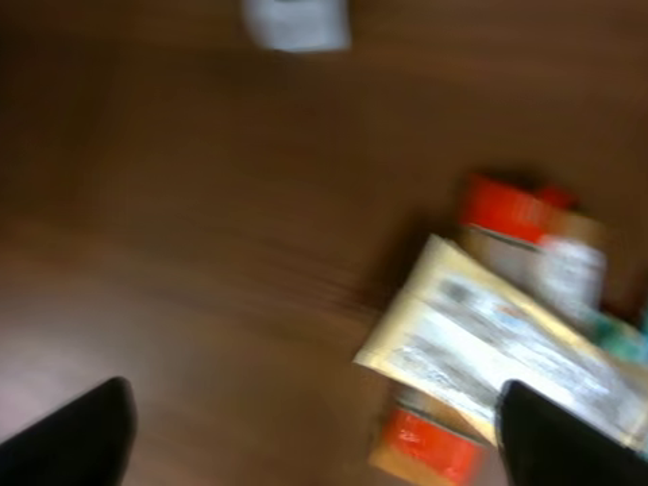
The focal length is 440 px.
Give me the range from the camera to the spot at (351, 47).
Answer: about 53.9 cm
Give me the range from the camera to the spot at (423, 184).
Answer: about 49.0 cm
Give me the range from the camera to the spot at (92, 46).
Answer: about 63.9 cm
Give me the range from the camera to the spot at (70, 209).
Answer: about 59.6 cm
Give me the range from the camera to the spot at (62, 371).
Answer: about 55.5 cm
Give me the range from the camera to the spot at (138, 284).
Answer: about 55.1 cm
